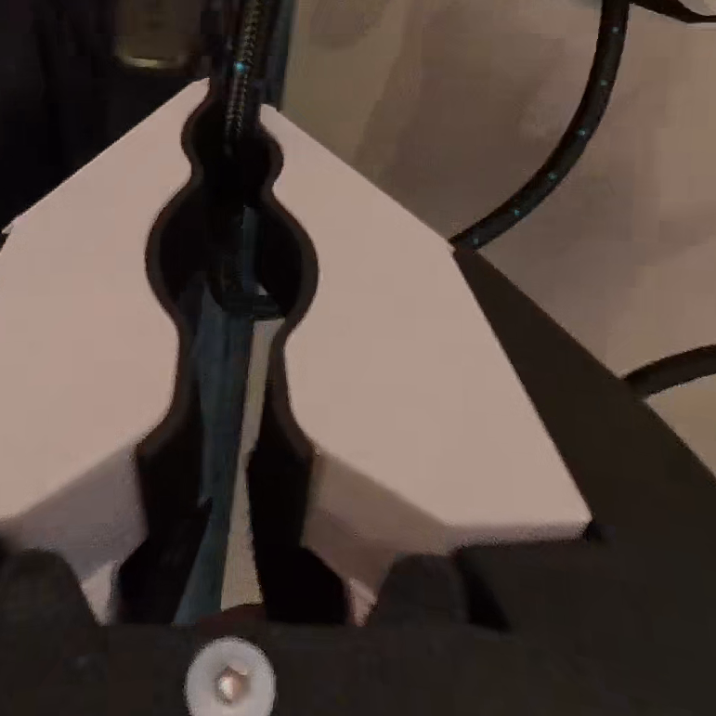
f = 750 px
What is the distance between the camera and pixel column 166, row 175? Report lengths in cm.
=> About 10.1cm
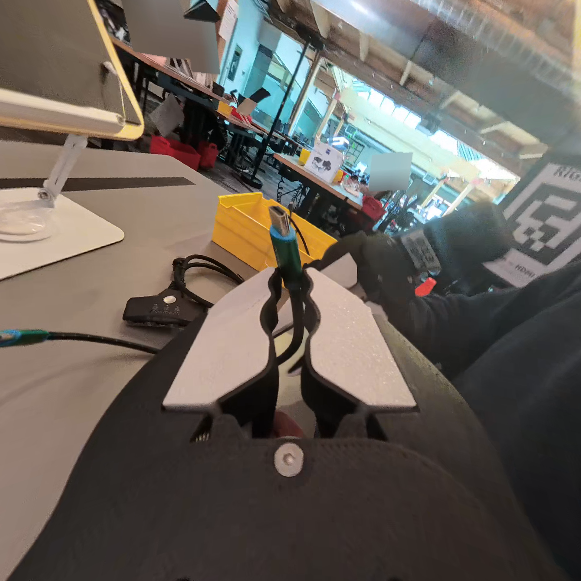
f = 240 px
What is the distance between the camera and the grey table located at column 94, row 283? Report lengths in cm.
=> About 32.9cm
